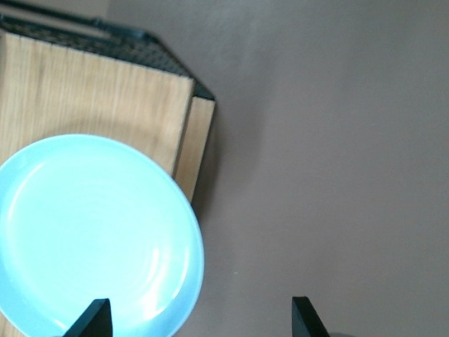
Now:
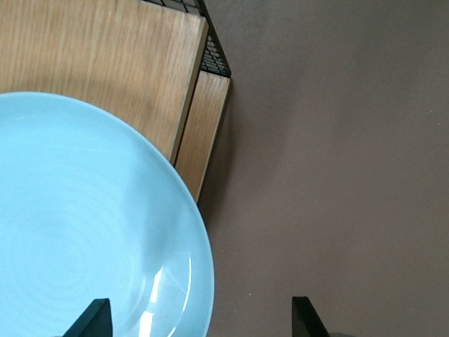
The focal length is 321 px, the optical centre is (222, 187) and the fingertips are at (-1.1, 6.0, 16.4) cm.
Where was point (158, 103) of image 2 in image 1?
[161, 137]
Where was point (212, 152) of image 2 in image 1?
[202, 160]
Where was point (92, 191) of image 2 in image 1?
[116, 198]
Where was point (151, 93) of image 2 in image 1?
[157, 130]
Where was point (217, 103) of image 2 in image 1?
[205, 121]
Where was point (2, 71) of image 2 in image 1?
[52, 116]
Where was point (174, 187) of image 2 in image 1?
[174, 194]
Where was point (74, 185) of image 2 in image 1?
[103, 193]
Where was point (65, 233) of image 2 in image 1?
[98, 228]
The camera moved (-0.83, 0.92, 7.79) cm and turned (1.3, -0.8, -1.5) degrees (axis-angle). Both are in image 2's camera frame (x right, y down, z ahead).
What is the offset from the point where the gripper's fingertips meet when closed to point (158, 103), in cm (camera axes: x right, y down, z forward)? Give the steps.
Same point in image 1: (161, 137)
Lens distortion: small
With the camera's turn undone = (161, 137) rotated by (-1.3, 0.8, 1.5) degrees = (167, 143)
Parallax in y = 143 - 103 = 40 px
Pixels from centre = 143 - 187 = -44 px
Depth = (focal length × move down - pixels from centre × move ahead) / parallax = (321 × 0.92 - (-44) × 7.79) / 40 = (295.32 - (-342.76)) / 40 = 638.08 / 40 = 16.0 cm
Right of the camera = (x - centre x) × depth / focal length = (158 - 222) × 16.0 / 321 = -3.2 cm
Down from the camera = (y - centre y) × depth / focal length = (103 - 187) × 16.0 / 321 = -4.2 cm
From the fingertips = (right, down, depth) - fingertips = (-3.2, -4.2, 16.0) - (-1.1, 6.0, 16.4) = (-2.1, -10.2, -0.4) cm
Would closing now pinch that exact spot? no
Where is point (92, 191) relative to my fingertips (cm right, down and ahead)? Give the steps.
Same point in image 1: (116, 198)
Lens distortion: small
With the camera's turn undone = (116, 198) rotated by (-1.3, 0.8, 1.5) degrees = (121, 203)
Parallax in x = 121 - 92 = 29 px
Pixels from centre = 121 - 222 = -101 px
Depth = (focal length × move right - pixels from centre × move ahead) / parallax = (321 × (-0.83) - (-101) × 7.79) / 29 = (-266.43 - (-786.79)) / 29 = 520.36 / 29 = 17.9 cm
Right of the camera = (x - centre x) × depth / focal length = (92 - 222) × 17.9 / 321 = -7.2 cm
Down from the camera = (y - centre y) × depth / focal length = (191 - 187) × 17.9 / 321 = 0.2 cm
From the fingertips = (right, down, depth) - fingertips = (-7.2, 0.2, 17.9) - (-1.1, 6.0, 16.4) = (-6.1, -5.8, 1.5) cm
Would closing now pinch that exact spot? no
